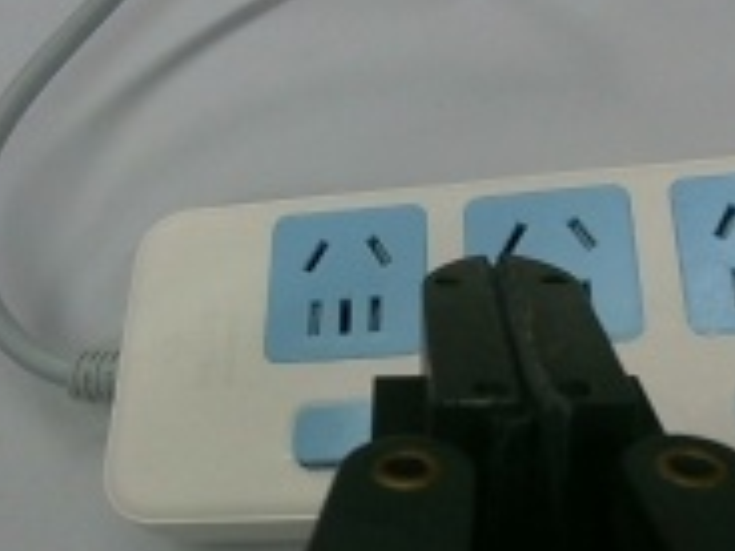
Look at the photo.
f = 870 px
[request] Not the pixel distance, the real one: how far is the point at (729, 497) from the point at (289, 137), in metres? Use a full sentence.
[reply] The actual distance between the point at (729, 497) and the point at (289, 137) is close to 0.188 m.
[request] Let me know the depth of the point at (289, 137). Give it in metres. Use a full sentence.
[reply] Looking through the camera, the point at (289, 137) is about 0.240 m away.
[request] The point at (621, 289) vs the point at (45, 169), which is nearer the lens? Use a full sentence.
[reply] Between the point at (621, 289) and the point at (45, 169), the one closer to the camera is the point at (621, 289).
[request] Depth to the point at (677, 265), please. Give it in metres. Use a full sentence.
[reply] The distance between the lens and the point at (677, 265) is 0.166 m.
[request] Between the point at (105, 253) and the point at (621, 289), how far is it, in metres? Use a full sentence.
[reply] The estimated distance from the point at (105, 253) to the point at (621, 289) is 0.139 m.
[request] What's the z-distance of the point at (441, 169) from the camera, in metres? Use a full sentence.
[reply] The distance between the lens and the point at (441, 169) is 0.224 m.
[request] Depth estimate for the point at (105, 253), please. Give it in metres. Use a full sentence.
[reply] The point at (105, 253) appears at a camera distance of 0.238 m.
